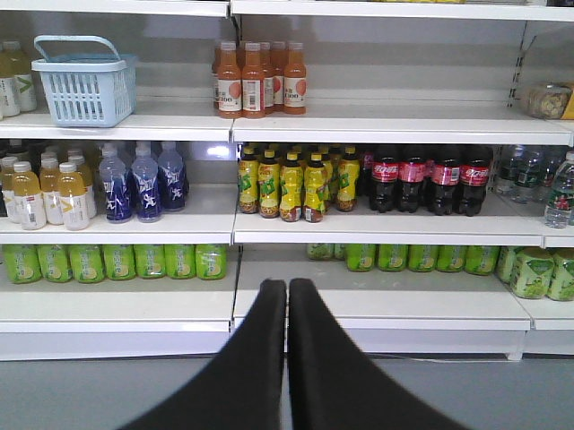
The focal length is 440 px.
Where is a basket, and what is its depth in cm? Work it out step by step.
Pixel: (85, 81)
Opposite edges: (40, 80), (134, 82)
Apparent size = sqrt((134 - 40)**2 + (82 - 80)**2) = 94 px
True size ~ 23.9 cm
Depth = focal length * true size / apparent size = 440 * 23.9 / 94 = 111.9 cm
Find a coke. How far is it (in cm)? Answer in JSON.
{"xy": [435, 179], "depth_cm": 135.5}
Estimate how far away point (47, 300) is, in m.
1.372
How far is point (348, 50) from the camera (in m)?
1.408
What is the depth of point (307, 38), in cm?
139.2
